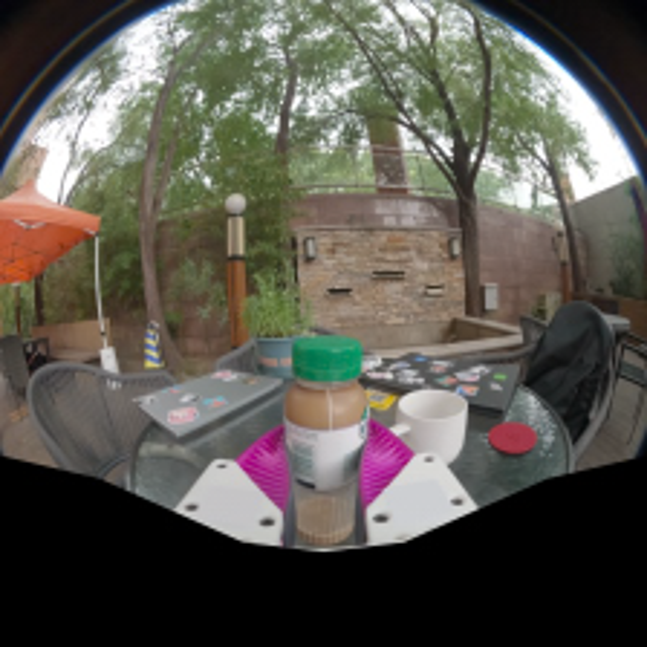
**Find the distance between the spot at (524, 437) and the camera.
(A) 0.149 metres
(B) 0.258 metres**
B

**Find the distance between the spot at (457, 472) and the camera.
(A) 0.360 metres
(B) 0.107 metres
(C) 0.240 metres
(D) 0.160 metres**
C

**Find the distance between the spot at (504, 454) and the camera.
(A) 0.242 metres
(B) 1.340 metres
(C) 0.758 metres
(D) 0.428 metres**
A

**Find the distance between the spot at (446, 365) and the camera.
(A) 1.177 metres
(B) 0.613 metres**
B

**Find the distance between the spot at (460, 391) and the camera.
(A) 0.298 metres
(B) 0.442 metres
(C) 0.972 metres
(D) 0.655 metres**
B

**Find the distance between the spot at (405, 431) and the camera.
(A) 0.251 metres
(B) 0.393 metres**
A

